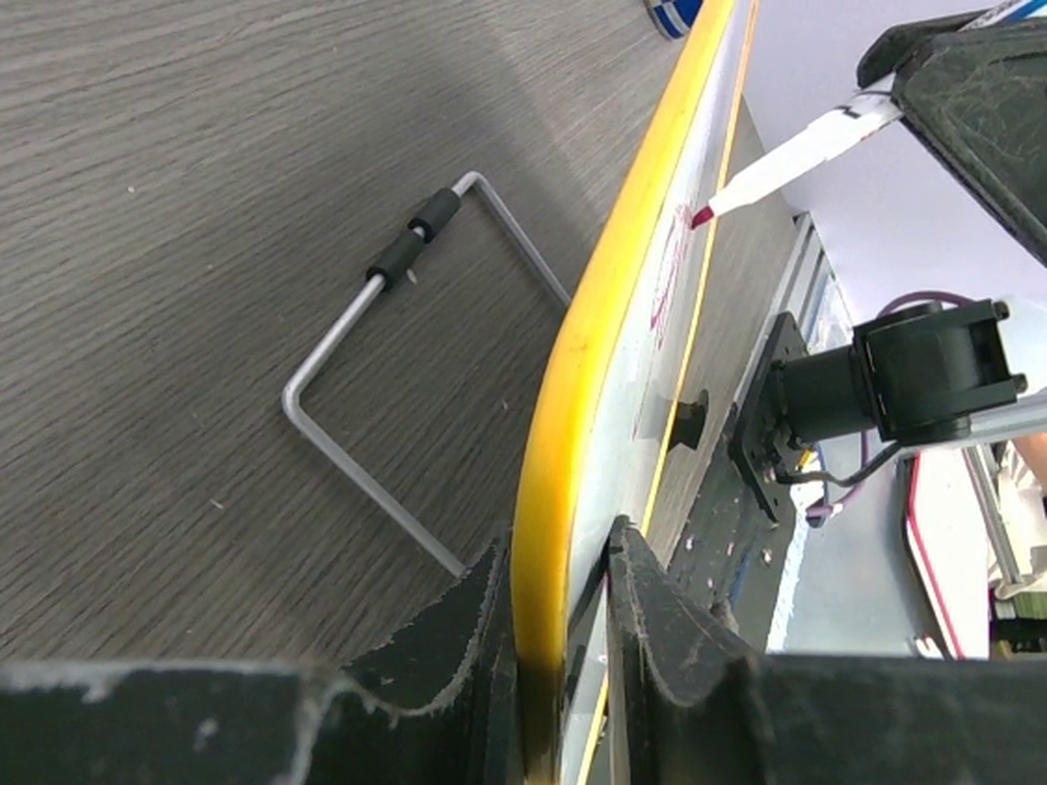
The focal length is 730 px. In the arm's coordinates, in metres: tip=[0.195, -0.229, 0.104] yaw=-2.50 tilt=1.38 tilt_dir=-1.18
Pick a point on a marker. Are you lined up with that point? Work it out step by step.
Marker: pixel (869, 110)
Spot straight below the gripper: (302, 595)
Error right in the image ~ 0.031 m
Error up in the image ~ 0.099 m
Image right, in the arm's axes = (cos(yaw), sin(yaw)) = (cos(-2.50), sin(-2.50)) = (-0.801, -0.598)
Image up, in the arm's axes = (-sin(yaw), cos(yaw)) = (0.598, -0.801)
Move = error right * image right + error up * image up = 0.031 * (-0.801, -0.598) + 0.099 * (0.598, -0.801) = (0.034, -0.098) m
Goal = tip + move = (0.195, -0.229) + (0.034, -0.098) = (0.229, -0.327) m
Length of the move = sqrt(0.034**2 + (-0.098)**2) = 0.104 m
Lined up (within 0.02 m)? 0.104 >= 0.02, so no
